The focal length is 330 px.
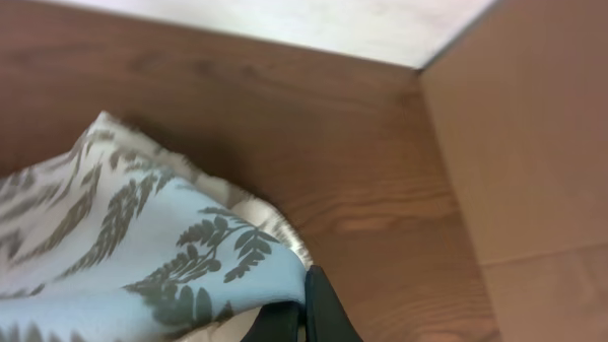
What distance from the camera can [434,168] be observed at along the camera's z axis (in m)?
0.627

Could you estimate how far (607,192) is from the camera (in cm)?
41.2

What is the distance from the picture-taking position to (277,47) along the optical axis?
592 millimetres

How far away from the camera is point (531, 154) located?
0.497 meters

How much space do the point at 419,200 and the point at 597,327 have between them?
278 millimetres

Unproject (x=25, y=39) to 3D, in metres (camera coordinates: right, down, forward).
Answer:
(-0.363, -0.172, 0.424)

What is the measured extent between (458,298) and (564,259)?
0.160 metres

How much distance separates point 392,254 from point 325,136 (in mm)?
218

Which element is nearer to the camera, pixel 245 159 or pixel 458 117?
pixel 245 159

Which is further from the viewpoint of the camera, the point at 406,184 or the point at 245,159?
the point at 406,184

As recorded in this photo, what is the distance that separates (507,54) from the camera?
0.533m

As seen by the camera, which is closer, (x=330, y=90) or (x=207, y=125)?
(x=207, y=125)

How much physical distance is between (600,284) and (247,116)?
528mm

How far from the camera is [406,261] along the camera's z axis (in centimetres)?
52.0

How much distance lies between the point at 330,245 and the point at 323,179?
4.07 inches

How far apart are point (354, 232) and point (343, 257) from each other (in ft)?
0.145

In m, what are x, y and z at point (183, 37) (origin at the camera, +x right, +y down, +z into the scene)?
(-0.192, -0.214, 0.522)

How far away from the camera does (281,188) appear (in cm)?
48.5

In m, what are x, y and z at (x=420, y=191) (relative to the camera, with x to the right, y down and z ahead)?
(0.209, 0.036, 0.590)

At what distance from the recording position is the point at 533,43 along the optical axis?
1.631 ft

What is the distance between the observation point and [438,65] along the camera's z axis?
2.176 feet
